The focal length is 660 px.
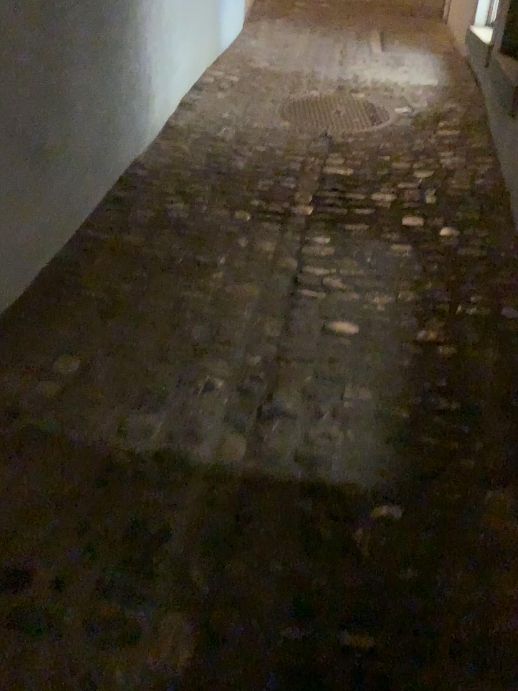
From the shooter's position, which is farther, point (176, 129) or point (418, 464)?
point (176, 129)

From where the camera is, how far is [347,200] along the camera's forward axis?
2.89m

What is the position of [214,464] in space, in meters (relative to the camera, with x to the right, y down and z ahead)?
(-0.11, 0.29, 1.60)

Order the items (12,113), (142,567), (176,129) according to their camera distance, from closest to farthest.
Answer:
1. (142,567)
2. (12,113)
3. (176,129)

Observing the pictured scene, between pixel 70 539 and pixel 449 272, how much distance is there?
1601 millimetres

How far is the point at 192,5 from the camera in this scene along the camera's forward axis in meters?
4.13

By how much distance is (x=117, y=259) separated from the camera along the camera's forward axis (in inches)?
92.7

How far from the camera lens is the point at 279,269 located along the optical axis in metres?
2.37

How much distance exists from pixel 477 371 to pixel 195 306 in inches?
35.4

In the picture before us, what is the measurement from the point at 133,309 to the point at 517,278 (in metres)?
1.34

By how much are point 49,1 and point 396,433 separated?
1.75 m

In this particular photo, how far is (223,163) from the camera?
10.5ft

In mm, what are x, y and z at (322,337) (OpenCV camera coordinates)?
(197, -25, 2028)

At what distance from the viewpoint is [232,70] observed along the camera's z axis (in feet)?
15.7

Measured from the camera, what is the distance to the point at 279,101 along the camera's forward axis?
419 cm

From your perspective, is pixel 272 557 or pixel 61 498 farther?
pixel 61 498

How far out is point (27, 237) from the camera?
2.12 m

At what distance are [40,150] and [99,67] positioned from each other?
654 millimetres

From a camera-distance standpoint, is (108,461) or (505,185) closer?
(108,461)

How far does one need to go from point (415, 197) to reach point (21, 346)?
6.06 feet

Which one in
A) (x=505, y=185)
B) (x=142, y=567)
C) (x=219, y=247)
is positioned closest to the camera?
(x=142, y=567)

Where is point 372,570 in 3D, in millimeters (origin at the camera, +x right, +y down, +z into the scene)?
(232, 460, 1361)

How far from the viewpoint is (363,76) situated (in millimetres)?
4820
